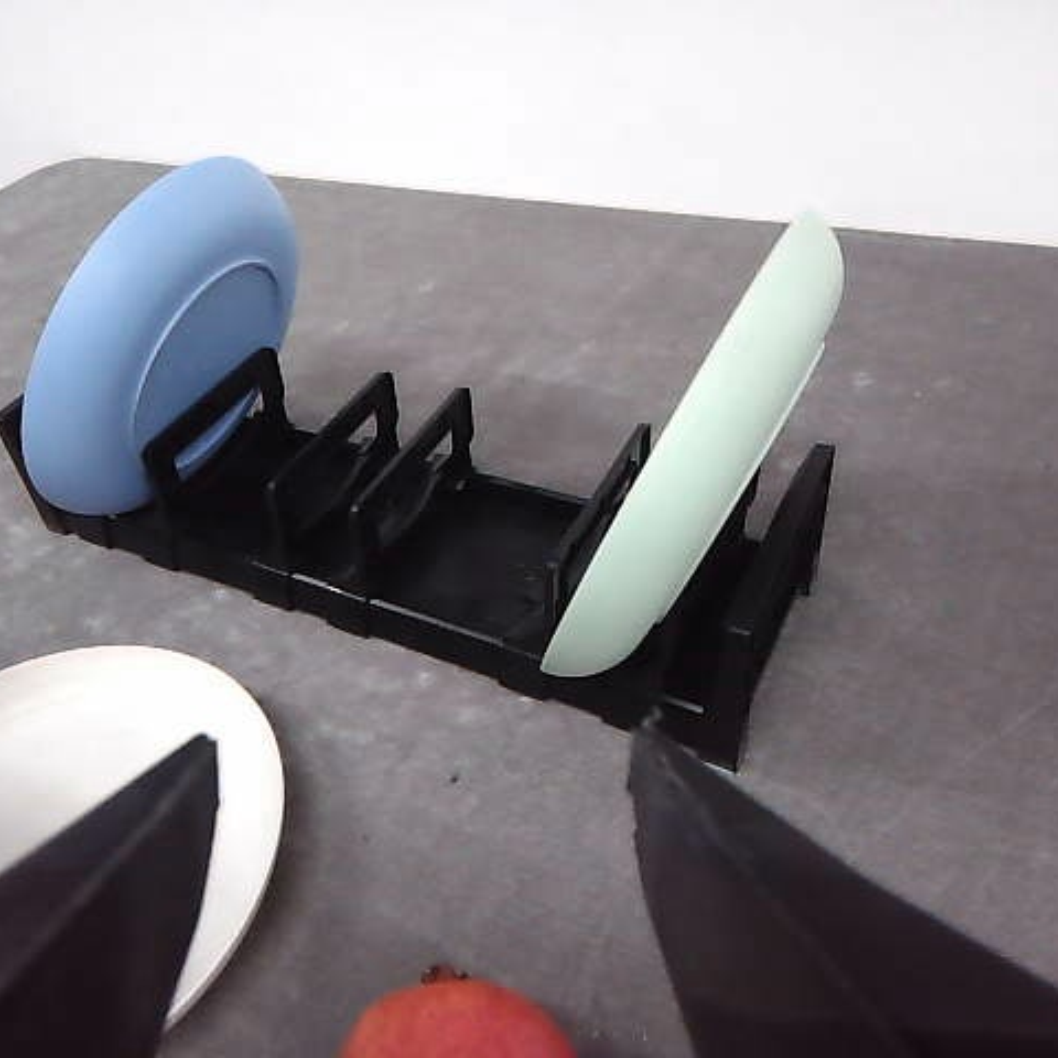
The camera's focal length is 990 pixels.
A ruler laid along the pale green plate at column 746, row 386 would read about 0.169 meters.
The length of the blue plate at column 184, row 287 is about 0.172 meters.
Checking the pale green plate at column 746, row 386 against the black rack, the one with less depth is the pale green plate.
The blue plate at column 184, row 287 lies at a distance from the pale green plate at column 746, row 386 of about 0.253 meters.
